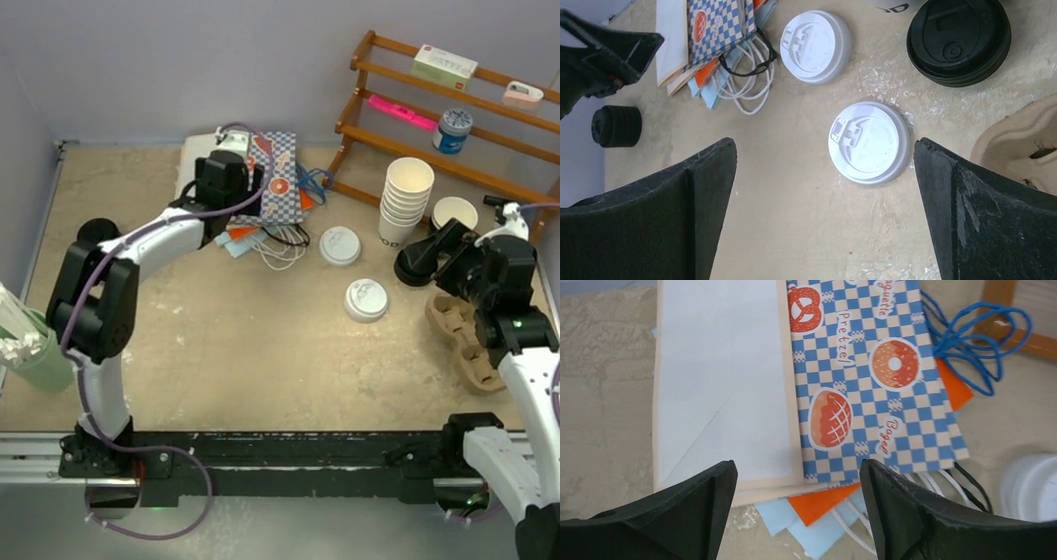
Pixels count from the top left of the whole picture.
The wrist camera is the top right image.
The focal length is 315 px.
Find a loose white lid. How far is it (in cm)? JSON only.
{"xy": [869, 141], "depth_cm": 33.0}
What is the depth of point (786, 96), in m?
0.43
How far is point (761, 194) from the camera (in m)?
0.44
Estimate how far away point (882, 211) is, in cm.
33.8
